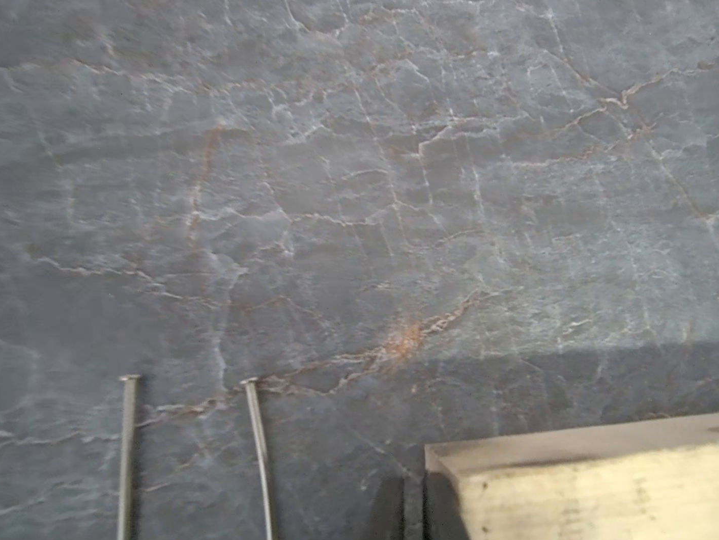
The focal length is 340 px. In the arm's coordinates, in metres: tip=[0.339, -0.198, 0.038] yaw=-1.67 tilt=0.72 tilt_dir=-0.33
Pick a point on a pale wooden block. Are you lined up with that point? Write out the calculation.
Pale wooden block: pixel (653, 518)
Going straight down, the gripper lands at: (393, 474)
Gap right in the image ≈ 0.070 m
Gap up in the image ≈ -0.007 m
Image right, in the arm's axes = (cos(yaw), sin(yaw)) = (cos(-1.67), sin(-1.67)) = (-0.099, -0.995)
Image up, in the arm's axes = (-sin(yaw), cos(yaw)) = (0.995, -0.099)
Move = gap right × image right + gap up × image up = 0.070 × (-0.099, -0.995) + (-0.007) × (0.995, -0.099) = (-0.014, -0.069) m
Goal = tip + move = (0.339, -0.198) + (-0.014, -0.069) = (0.325, -0.267) m
Distance to move = √((-0.014)² + (-0.069)²) = 0.070 m
Lined up (within 0.02 m)? 0.070 ≥ 0.02, so no
